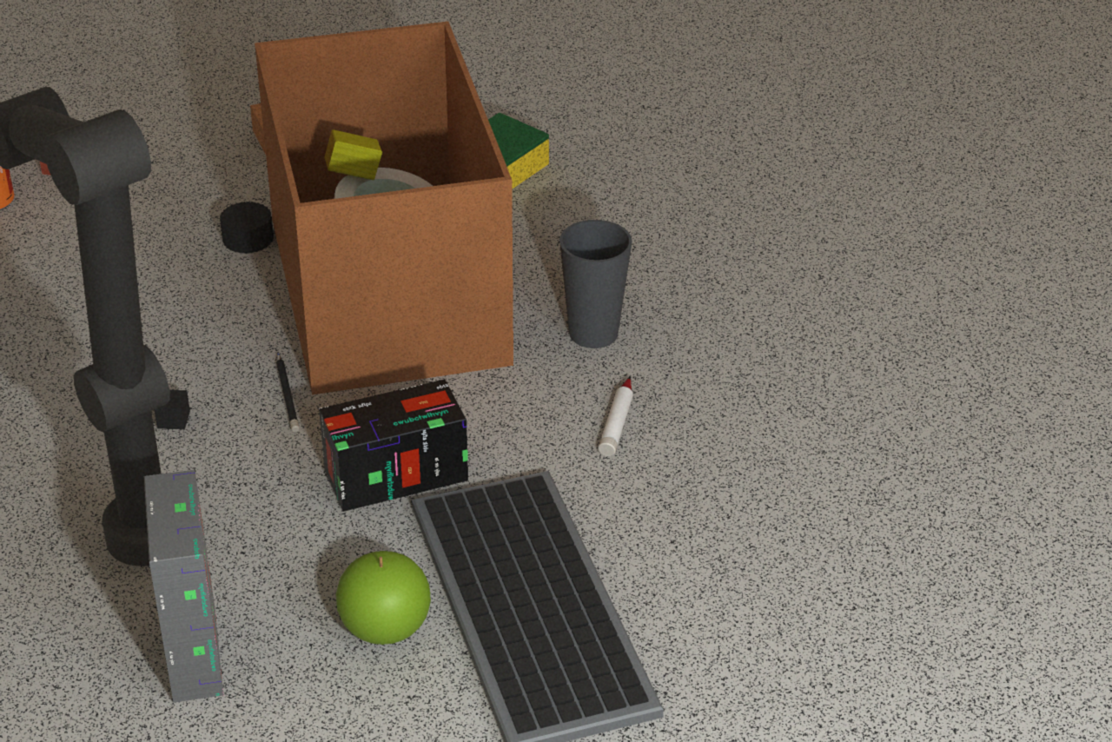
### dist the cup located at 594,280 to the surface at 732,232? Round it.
About 1 ft

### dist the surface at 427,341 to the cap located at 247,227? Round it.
About 1 ft

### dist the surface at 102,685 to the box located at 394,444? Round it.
About 1 ft

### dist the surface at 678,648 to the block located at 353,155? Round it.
About 2 ft

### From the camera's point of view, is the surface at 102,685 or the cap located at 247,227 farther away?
The cap located at 247,227

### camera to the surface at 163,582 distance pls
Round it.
About 5 ft

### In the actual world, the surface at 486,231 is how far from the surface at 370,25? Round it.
About 2 ft

